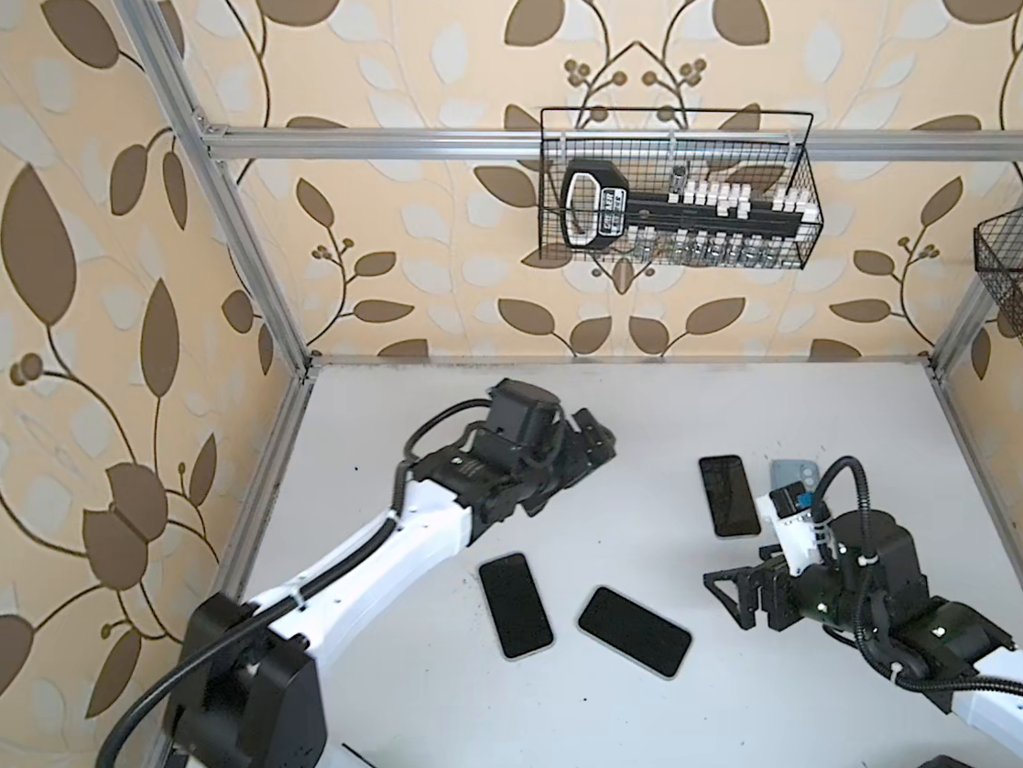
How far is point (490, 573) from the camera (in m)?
0.95
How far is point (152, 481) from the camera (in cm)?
87.4
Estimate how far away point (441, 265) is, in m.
1.10
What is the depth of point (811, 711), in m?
0.86
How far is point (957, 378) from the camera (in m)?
1.23
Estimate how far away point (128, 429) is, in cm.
80.6
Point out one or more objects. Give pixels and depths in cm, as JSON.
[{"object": "black tool in basket", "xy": [599, 211], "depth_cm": 85.3}, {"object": "black phone", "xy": [521, 614], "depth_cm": 91.7}, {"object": "black phone", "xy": [614, 617], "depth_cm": 92.3}]
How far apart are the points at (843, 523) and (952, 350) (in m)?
0.75
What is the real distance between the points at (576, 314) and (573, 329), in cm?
4.0
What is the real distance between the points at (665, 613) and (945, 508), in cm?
46.4
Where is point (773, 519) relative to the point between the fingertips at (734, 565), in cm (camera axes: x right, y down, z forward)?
2.2, -6.6, -8.5
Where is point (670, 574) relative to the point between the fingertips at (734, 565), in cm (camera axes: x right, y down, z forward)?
-5.8, 3.8, 12.7
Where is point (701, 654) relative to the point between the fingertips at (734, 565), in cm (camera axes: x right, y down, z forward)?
-2.2, 13.6, 8.9
